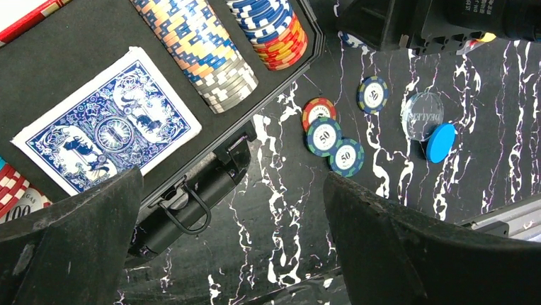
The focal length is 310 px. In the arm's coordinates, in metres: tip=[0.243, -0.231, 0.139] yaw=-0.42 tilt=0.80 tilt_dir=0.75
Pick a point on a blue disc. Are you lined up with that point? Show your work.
Blue disc: at (442, 140)
Spot straight below the gripper: (193, 151)
Error right in the image ~ 0.316 m
Error up in the image ~ -0.016 m, after correcting for the viewing angle (in raw pixels, the point is above the landing spot)
Image right, in the arm's axes = (cos(yaw), sin(yaw)) = (cos(-0.42), sin(-0.42)) = (0.913, -0.408)
Image up, in the arm's axes = (-sin(yaw), cos(yaw)) = (0.408, 0.913)
Move = error right * image right + error up * image up = 0.316 * (0.913, -0.408) + (-0.016) * (0.408, 0.913) = (0.282, -0.144) m
Target = tip + move = (0.243, -0.231) + (0.282, -0.144) = (0.525, -0.375) m
Distance to move = sqrt(0.282**2 + (-0.144)**2) = 0.317 m
Lined up (within 0.02 m)? 0.317 >= 0.02, so no
